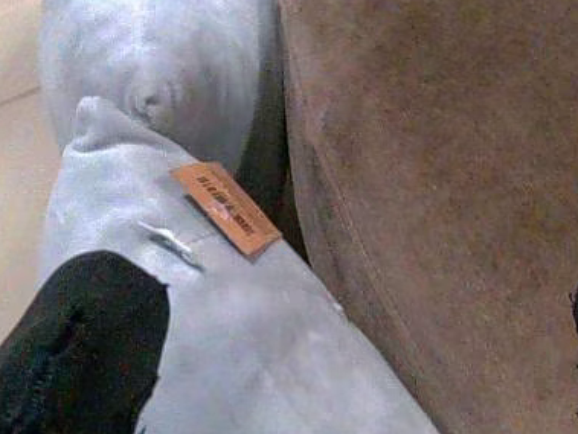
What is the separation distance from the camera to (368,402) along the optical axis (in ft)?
0.64

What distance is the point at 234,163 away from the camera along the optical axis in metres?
0.34

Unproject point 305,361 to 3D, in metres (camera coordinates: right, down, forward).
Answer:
(0.006, 0.048, 0.201)

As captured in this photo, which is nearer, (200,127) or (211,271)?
(211,271)

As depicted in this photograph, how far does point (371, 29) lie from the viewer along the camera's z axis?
258 millimetres

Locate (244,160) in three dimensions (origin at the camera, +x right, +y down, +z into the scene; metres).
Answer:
(-0.024, -0.031, 0.350)

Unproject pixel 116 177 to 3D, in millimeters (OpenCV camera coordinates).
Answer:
(-67, -15, 249)

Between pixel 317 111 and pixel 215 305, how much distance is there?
103 millimetres

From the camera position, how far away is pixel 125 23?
0.28m

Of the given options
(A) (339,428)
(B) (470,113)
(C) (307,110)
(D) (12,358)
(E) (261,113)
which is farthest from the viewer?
(E) (261,113)

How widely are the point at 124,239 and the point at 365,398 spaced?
104 mm

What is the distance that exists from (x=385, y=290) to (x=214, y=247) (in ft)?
0.22

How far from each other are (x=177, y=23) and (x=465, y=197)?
0.15 meters

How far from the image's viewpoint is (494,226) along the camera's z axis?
8.13 inches

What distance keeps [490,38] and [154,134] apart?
14.5 cm

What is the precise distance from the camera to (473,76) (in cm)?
22.9

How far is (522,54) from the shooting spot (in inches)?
8.85

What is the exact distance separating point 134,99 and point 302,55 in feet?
0.25

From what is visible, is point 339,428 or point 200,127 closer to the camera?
point 339,428

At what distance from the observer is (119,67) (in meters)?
0.27

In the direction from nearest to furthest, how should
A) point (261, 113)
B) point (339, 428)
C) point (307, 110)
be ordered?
1. point (339, 428)
2. point (307, 110)
3. point (261, 113)

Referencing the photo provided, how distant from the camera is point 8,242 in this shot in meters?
0.65

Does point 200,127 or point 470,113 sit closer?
point 470,113
